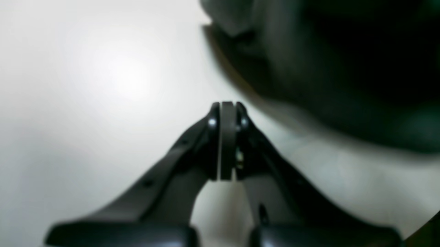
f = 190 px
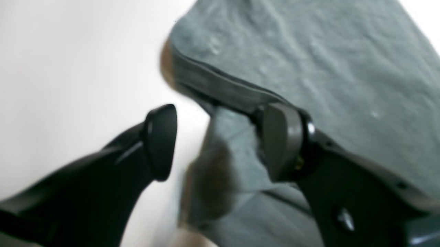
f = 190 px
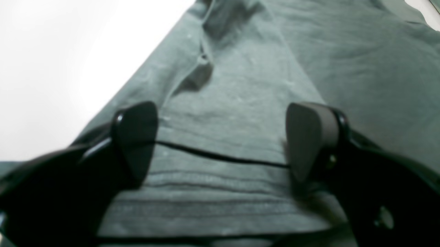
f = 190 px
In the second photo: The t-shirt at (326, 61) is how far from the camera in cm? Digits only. 21.0
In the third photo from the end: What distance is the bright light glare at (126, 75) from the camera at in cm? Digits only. 16.6
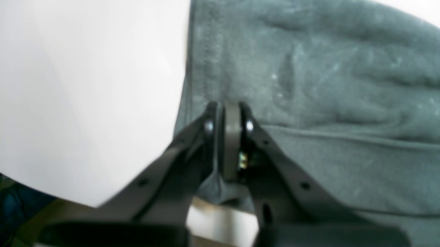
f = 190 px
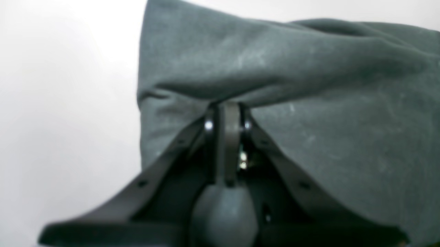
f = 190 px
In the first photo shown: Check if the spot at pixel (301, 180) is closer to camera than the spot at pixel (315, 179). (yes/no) Yes.
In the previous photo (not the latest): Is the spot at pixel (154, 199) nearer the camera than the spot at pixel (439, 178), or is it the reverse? spot at pixel (154, 199)
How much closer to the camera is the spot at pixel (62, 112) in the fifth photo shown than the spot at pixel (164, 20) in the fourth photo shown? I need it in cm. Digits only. 2.1
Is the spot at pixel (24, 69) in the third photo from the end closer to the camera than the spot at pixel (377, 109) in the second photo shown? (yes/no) Yes.
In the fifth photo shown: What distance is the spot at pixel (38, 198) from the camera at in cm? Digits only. 10.7
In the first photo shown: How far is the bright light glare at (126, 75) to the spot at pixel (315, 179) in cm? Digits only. 20.9
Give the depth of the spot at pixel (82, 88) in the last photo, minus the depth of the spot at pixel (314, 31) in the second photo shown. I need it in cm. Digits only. -10.0
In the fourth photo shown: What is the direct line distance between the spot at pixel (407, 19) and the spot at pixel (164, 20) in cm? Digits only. 15.9
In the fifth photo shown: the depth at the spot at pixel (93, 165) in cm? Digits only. 11.1
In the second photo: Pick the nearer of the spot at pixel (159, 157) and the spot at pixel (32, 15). spot at pixel (159, 157)
